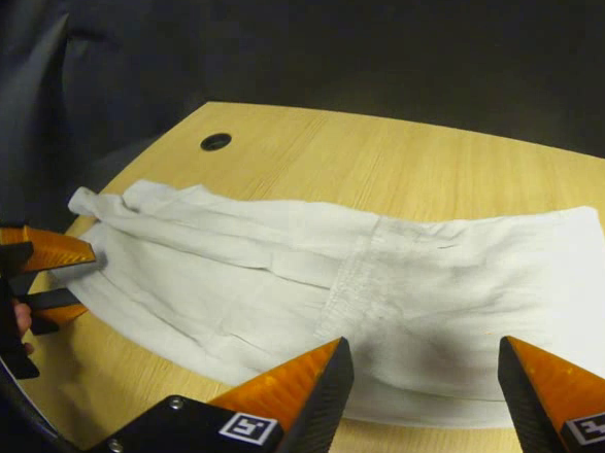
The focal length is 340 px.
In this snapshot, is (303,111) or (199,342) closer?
(199,342)

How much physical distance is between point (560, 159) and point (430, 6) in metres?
0.353

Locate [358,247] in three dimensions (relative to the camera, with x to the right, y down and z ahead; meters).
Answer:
(0.056, 0.024, 0.330)

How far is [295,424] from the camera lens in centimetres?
9.0

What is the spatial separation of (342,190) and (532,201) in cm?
26.1

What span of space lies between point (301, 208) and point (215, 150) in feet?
0.794

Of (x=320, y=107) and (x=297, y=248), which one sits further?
(x=320, y=107)

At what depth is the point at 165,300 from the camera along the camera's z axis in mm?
301

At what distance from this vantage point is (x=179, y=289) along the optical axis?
0.310m

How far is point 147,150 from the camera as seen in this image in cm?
57.8

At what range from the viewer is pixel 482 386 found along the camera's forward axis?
189 millimetres

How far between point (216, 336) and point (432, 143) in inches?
17.09

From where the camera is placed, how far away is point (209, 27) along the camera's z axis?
1.522ft

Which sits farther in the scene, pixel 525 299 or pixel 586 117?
pixel 586 117

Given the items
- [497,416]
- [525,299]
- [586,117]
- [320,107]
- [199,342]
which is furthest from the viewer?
[320,107]

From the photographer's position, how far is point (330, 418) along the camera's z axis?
0.110m

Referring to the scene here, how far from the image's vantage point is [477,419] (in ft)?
0.597

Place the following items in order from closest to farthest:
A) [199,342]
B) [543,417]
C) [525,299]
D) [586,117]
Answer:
[543,417]
[525,299]
[199,342]
[586,117]

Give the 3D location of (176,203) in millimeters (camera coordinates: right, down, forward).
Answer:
(-166, -29, 408)

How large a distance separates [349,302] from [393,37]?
0.386m

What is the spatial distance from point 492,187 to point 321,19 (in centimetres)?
37.5

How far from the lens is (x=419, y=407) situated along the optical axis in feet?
0.661

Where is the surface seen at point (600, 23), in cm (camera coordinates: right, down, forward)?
(32.6, -28.6, 19.9)
